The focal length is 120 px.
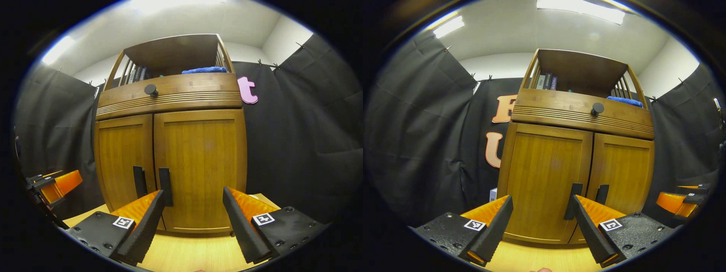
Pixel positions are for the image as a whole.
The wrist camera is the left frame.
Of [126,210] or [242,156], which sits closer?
[126,210]

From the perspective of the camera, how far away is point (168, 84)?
15.87 inches

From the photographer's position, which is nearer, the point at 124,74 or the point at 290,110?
the point at 124,74

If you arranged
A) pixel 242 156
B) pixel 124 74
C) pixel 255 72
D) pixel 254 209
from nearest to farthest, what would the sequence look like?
pixel 254 209
pixel 242 156
pixel 124 74
pixel 255 72

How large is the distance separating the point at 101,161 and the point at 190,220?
442 millimetres

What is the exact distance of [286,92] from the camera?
751 mm

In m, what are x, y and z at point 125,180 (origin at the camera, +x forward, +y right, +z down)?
(0.401, -0.215, 0.190)

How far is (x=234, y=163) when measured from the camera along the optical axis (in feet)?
1.075

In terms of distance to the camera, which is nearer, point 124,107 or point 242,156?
point 242,156

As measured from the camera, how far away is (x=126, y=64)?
630 millimetres

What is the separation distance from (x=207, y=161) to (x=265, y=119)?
32.04 inches

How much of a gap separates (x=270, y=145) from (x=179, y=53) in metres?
1.044

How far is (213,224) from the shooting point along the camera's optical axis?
1.073ft

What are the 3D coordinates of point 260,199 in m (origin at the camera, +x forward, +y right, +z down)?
(0.672, 0.609, 0.559)

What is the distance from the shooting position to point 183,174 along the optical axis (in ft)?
1.176

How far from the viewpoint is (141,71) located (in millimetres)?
655

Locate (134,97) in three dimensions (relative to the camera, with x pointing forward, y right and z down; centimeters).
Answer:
(41.5, -17.7, -16.5)

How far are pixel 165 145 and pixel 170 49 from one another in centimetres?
68.6

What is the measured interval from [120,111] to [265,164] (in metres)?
1.053

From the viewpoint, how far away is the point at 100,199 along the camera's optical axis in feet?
2.746

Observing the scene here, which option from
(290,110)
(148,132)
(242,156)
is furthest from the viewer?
(290,110)

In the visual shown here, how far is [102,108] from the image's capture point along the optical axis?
43.2 cm

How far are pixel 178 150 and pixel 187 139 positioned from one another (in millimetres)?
45
